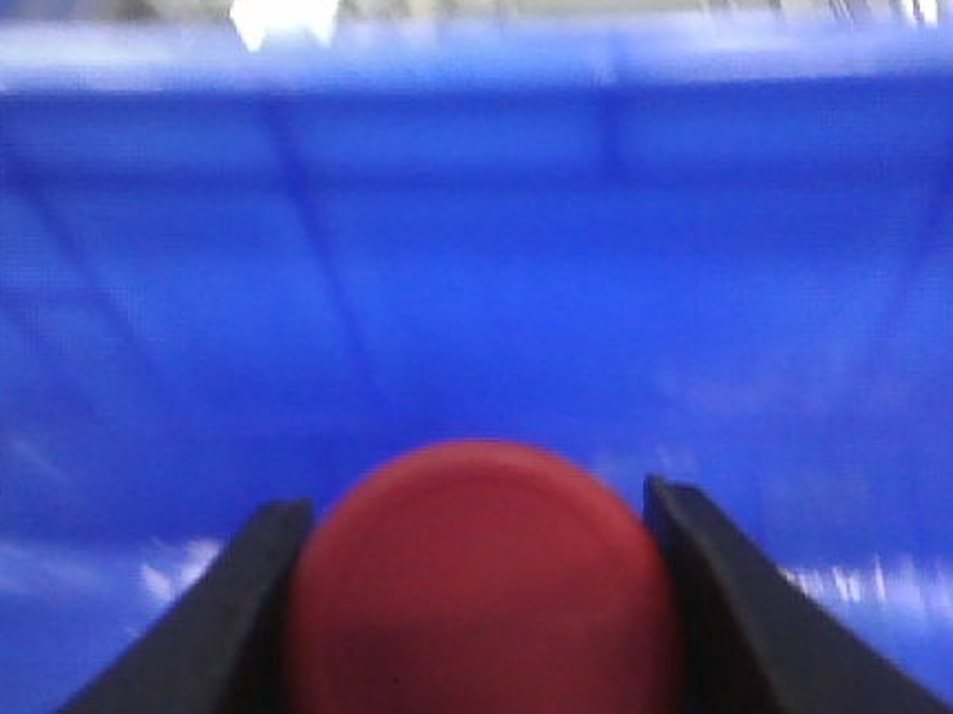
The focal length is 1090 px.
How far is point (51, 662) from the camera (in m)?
0.314
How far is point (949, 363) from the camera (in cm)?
28.7
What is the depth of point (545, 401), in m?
0.319
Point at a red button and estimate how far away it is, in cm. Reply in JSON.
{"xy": [487, 628], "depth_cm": 9.6}
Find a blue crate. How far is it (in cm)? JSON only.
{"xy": [102, 290], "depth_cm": 28.9}
